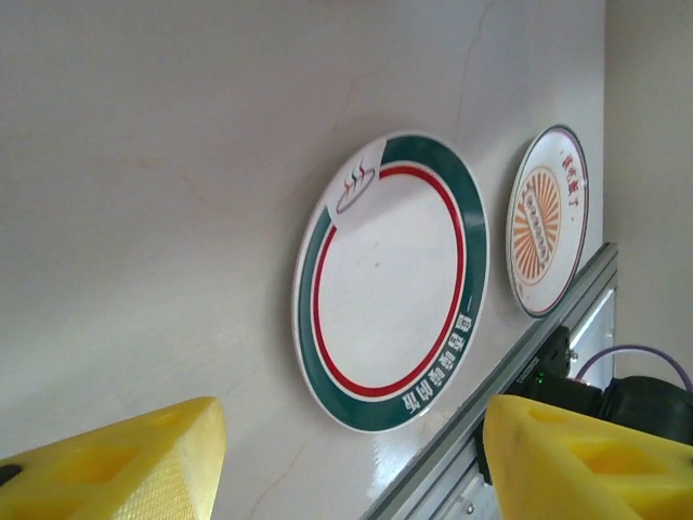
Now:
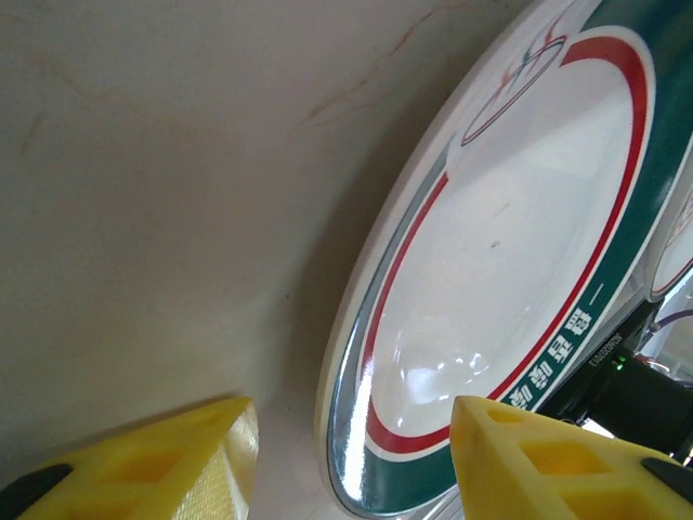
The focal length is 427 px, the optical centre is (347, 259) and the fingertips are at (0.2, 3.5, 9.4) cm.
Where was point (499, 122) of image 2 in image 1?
[356, 203]
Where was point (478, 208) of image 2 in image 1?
[361, 244]
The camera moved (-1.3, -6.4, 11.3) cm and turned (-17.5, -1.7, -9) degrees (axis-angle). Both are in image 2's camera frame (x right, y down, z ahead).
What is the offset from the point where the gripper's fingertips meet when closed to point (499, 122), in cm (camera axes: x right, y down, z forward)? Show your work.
Match in image 1: (356, 203)
Lens distortion: small
With the camera's turn undone = (356, 203) rotated by (17.5, 1.7, 9) degrees = (391, 64)
Parallax in x = 391 − 499 = -108 px
Pixels from centre = 391 − 347 = 44 px
Depth = (focal length × move right − pixels from centre × move ahead) ÷ parallax = (427 × (-1.3) − 44 × 11.3) ÷ (-108) = (-555.1 − 497.2) ÷ (-108) = -1052.3 ÷ (-108) = 9.7 cm
Right of the camera = (x − centre x) × depth ÷ focal length = (499 − 347) × 9.7 ÷ 427 = 3.5 cm
Down from the camera = (y − centre y) × depth ÷ focal length = (122 − 259) × 9.7 ÷ 427 = -3.1 cm
From the fingertips = (right, down, depth) − fingertips = (3.5, -3.1, 9.7) − (0.2, 3.5, 9.4) = (3.3, -6.6, 0.3) cm
Would the fingertips close on that exact spot? no
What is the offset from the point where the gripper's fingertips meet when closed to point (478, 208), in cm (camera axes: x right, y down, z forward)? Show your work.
Match in image 1: (361, 244)
Lens distortion: small
With the camera's turn undone = (361, 244) rotated by (17.5, 1.7, 9) degrees = (388, 112)
Parallax in y = 112 − 208 = -96 px
Pixels from centre = 112 − 259 = -147 px
Depth = (focal length × move down − pixels from centre × move ahead) ÷ parallax = (427 × (-6.4) − (-147) × 11.3) ÷ (-96) = (-2732.8 − (-1661.1)) ÷ (-96) = -1071.7 ÷ (-96) = 11.2 cm
Right of the camera = (x − centre x) × depth ÷ focal length = (478 − 347) × 11.2 ÷ 427 = 3.4 cm
Down from the camera = (y − centre y) × depth ÷ focal length = (208 − 259) × 11.2 ÷ 427 = -1.3 cm
From the fingertips = (right, down, depth) − fingertips = (3.4, -1.3, 11.2) − (0.2, 3.5, 9.4) = (3.2, -4.8, 1.8) cm
Would the fingertips close on that exact spot? no
